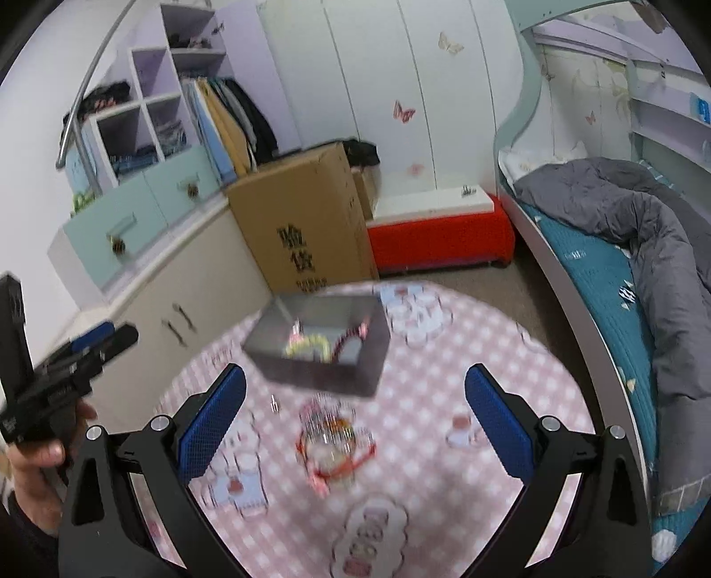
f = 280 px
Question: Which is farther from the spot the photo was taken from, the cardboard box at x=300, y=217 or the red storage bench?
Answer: red storage bench

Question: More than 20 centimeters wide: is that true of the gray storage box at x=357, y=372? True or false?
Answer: False.

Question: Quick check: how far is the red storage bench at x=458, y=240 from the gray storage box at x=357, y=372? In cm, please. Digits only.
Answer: 123.8

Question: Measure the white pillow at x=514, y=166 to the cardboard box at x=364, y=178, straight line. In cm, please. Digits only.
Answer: 81.2

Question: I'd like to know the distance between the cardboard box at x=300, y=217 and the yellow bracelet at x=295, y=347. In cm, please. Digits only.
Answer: 73.3

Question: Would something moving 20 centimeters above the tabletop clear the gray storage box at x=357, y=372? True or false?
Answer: True.

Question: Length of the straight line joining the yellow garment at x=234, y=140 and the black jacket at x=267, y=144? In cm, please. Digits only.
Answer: 27.7

